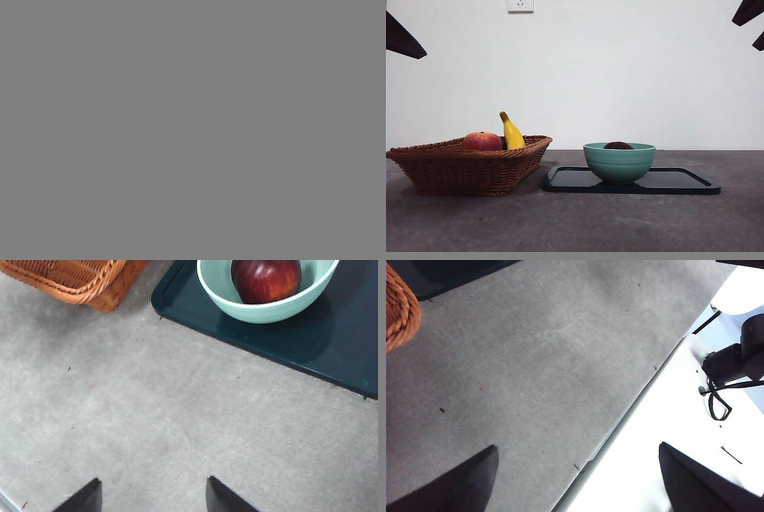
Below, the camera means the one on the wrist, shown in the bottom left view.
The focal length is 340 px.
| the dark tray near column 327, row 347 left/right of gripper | Right |
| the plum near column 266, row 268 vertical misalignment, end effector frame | Up 8 cm |
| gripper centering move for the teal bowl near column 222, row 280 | Right 7 cm / up 7 cm |
